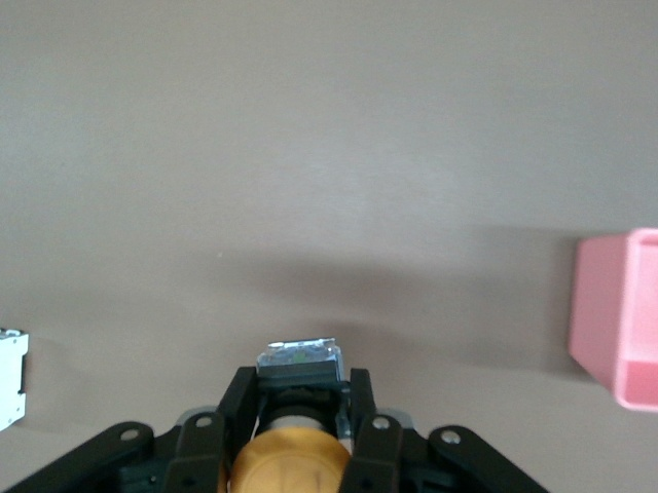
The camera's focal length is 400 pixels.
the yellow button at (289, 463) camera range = 11.2 cm
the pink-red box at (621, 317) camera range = 23.8 cm
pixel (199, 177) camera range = 32.1 cm
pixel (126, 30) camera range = 31.9 cm
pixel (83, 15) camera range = 32.1 cm
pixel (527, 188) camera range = 30.4 cm
